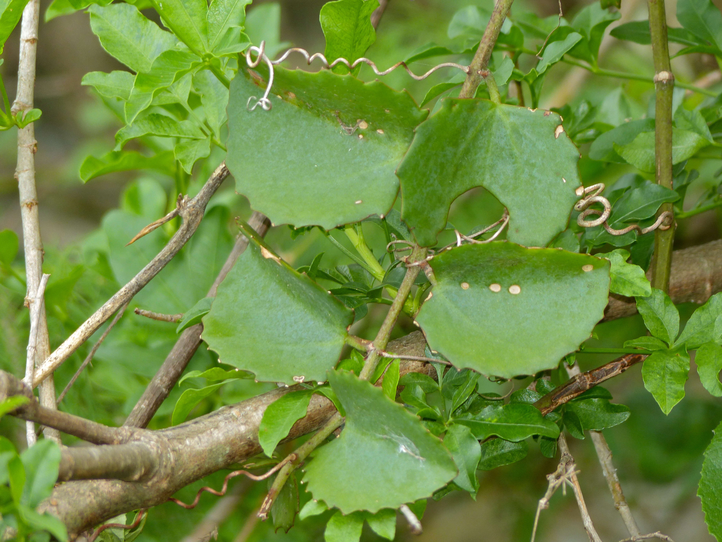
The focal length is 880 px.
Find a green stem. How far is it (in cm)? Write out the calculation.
Location: (392, 314)
Opposite edges: (363, 379), (421, 248)
Size in pixels = sqrt((421 - 363)^2 + (379 - 248)^2) = 143 px
True size: about 5.5 cm
Distance from the camera = focal length * true size / size in pixels = 880 * 5.5 / 143 = 33.8 cm
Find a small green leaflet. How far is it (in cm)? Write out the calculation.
Location: (320, 146)
Opposite edges: (229, 146), (408, 146)
Size in pixels = 408 - 229 = 179 px
True size: about 6.7 cm
Distance from the camera = focal length * true size / size in pixels = 880 * 6.7 / 179 = 32.9 cm
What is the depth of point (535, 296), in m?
0.31
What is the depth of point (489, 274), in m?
0.32
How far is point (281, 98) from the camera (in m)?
0.33
